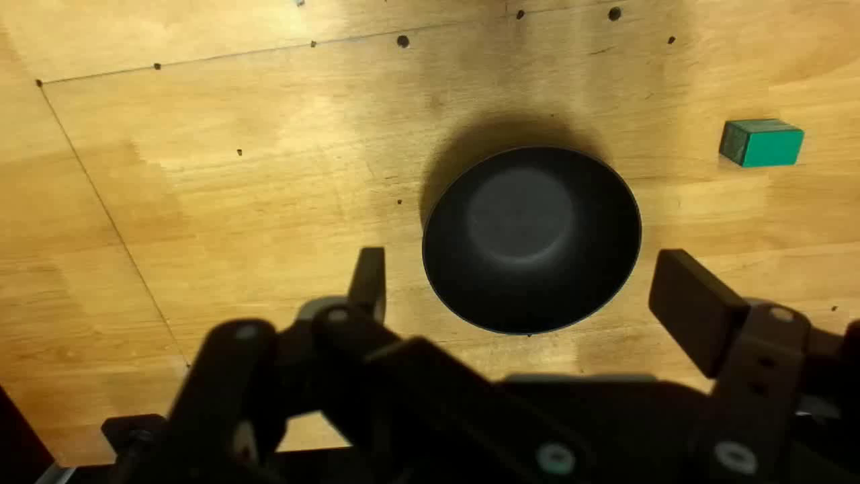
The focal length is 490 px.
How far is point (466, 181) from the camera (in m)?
0.406
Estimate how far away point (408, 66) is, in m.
0.383
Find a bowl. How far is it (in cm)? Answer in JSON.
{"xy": [531, 234], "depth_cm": 44.5}
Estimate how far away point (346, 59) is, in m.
0.382
